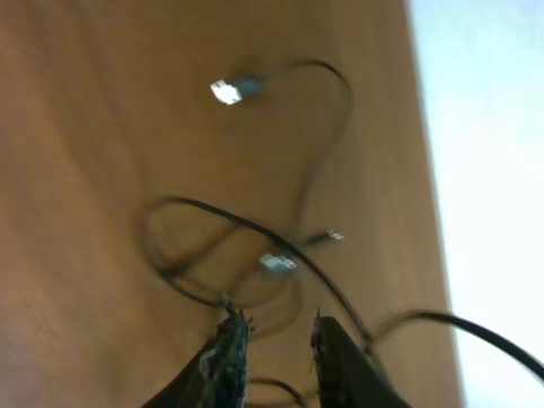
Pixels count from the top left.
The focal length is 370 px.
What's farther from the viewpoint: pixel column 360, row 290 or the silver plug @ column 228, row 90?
pixel column 360, row 290

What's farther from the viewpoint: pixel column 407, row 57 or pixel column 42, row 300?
pixel column 407, row 57

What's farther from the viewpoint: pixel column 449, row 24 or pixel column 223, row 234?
pixel column 449, row 24

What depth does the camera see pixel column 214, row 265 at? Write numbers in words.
thirty-two centimetres

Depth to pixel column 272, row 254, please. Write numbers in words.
thirty-six centimetres

